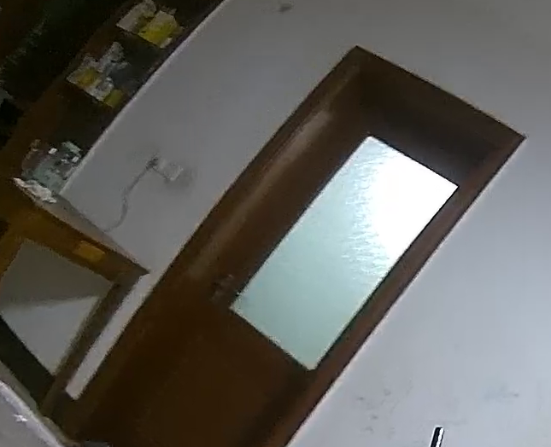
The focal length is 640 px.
The spot at pixel [381, 36] to the spot at pixel [466, 45], how far (m)? 0.38 meters
Could you estimate how far the spot at pixel [294, 156] is from the camera (m)? I'd say 2.75 meters.
How far away from the viewer does the spot at pixel [244, 279] sit (m)? Roughly 2.80 meters.
What's the camera depth reading for the spot at pixel [381, 36] (m)? It's about 2.74 meters away.
Is the spot at pixel [149, 29] nearer to the point the photo was taken from than the spot at pixel [466, 45]? Reply YES or NO. NO.
Determine the distance from the spot at pixel [149, 29] to the spot at pixel [316, 17]. [m] Just about 0.95 meters.
From where this photo was taken, how far away is the spot at pixel [26, 317] (m)? The depth is 2.78 meters.
